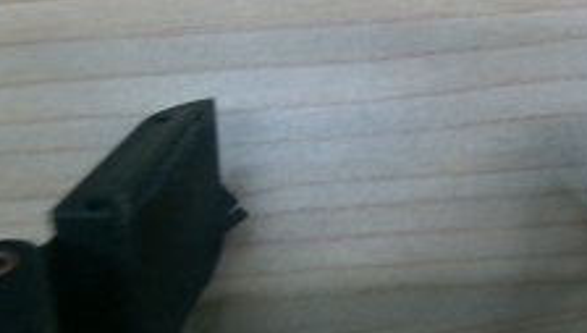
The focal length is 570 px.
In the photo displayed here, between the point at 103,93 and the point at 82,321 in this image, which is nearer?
the point at 82,321

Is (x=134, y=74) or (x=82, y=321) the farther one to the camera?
(x=134, y=74)

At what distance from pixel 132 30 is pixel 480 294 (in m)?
0.087

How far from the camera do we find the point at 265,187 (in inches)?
4.26

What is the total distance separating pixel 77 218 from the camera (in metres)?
0.066

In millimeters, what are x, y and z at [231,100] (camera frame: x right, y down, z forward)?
(-12, -13, 115)

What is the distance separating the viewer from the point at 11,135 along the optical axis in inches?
4.60

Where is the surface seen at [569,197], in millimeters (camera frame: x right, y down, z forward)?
(52, 6, 101)

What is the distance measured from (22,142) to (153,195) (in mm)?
57

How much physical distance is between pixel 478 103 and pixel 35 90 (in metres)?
0.088

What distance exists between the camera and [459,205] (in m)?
0.103

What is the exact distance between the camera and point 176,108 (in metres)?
0.089

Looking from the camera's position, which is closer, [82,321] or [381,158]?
[82,321]

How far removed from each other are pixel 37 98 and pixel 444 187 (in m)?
0.082

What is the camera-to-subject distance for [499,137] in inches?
4.20

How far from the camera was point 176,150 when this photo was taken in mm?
79

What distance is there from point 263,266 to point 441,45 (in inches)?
2.22

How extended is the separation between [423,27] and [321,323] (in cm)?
6.2

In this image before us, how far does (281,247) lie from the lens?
0.104 m

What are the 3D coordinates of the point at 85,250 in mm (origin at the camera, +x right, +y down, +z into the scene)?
(-23, 9, 67)

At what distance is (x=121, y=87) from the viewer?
11.8 cm
